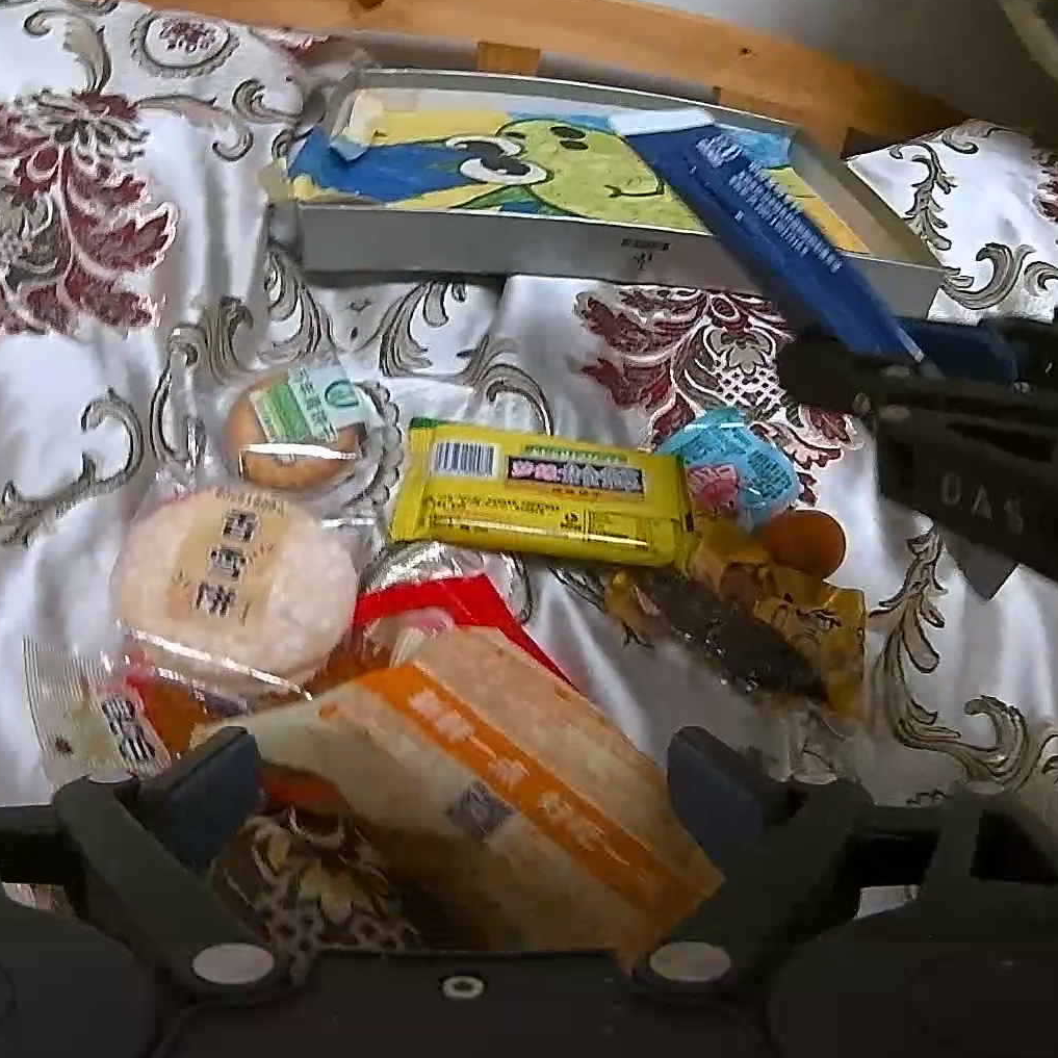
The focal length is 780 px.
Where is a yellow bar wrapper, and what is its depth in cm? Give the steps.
Location: (474, 486)
Edge pixels: (404, 479), (689, 509)
Span in pixels = √((689 - 404)² + (509 - 479)²) = 287 px
Actual span ≈ 10.5 cm
Depth = focal length × actual span / span in pixels = 780 × 10.5 / 287 = 28.5 cm
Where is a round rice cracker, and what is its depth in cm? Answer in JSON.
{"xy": [301, 622], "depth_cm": 22.0}
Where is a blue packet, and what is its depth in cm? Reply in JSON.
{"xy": [741, 476], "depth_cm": 31.2}
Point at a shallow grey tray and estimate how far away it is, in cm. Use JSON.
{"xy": [347, 236], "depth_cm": 34.1}
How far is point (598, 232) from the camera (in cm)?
33.6
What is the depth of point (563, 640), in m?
0.26
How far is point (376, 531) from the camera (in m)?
0.27
